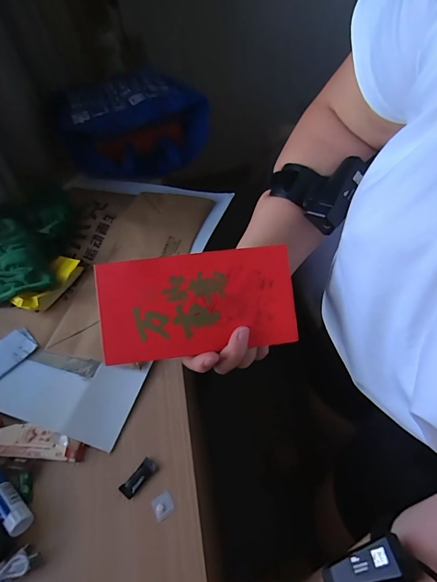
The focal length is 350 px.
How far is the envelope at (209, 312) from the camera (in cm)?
31.4
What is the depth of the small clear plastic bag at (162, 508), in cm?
38.0
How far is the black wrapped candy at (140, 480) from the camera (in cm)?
39.7
